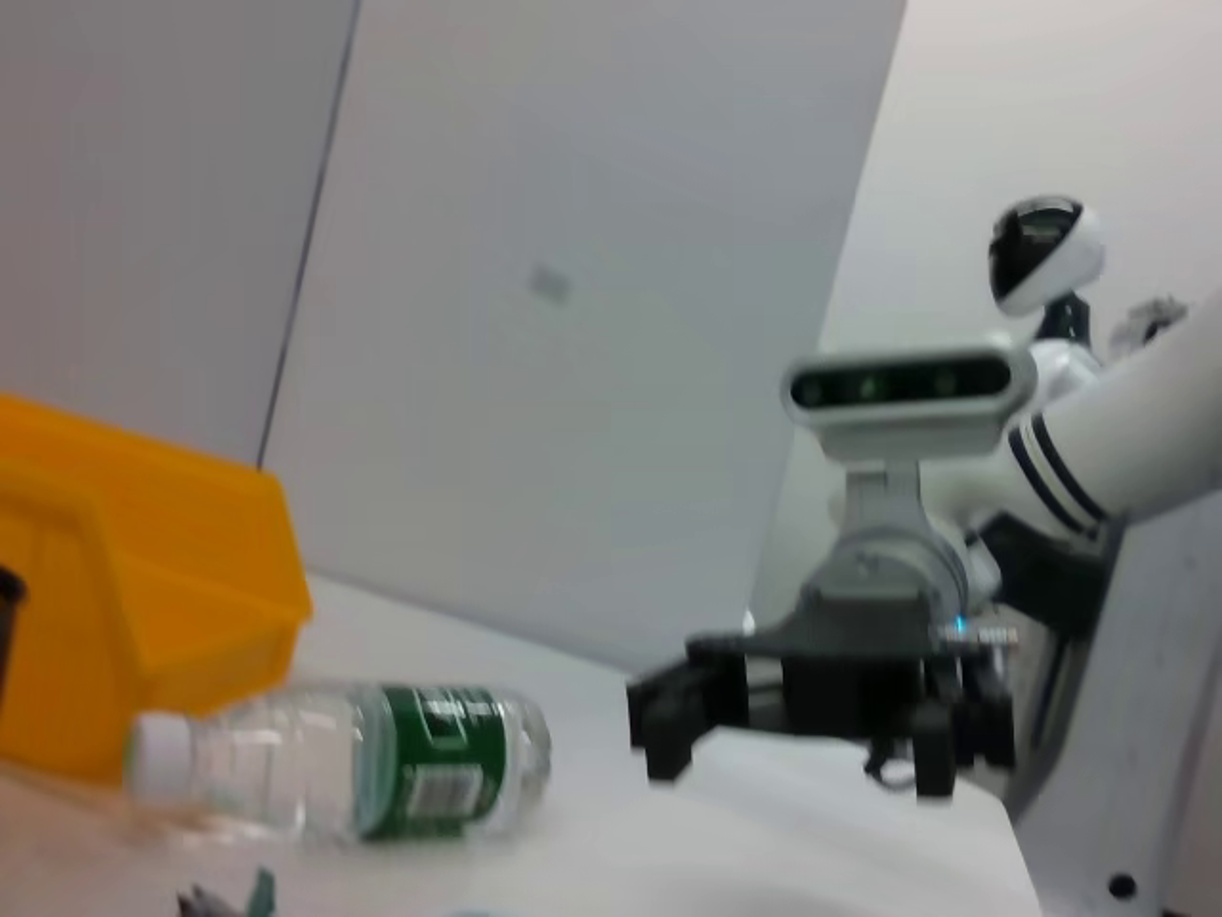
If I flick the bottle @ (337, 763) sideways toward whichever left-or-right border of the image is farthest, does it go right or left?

right

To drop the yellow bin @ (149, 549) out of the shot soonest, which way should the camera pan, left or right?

right

